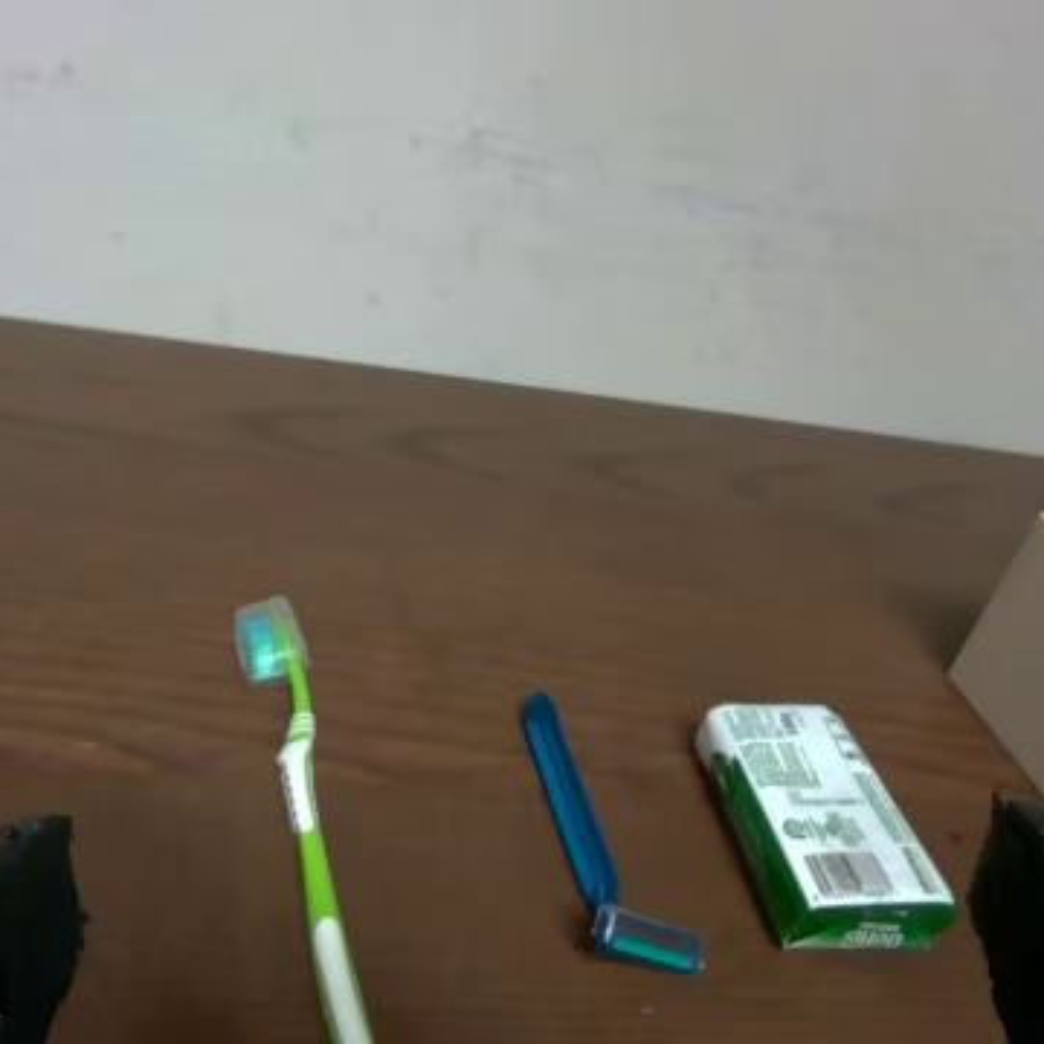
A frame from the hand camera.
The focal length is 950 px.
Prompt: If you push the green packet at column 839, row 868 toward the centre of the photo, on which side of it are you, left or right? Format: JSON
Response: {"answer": "right"}

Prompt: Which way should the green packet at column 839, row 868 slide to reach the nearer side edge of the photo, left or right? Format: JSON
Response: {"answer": "right"}

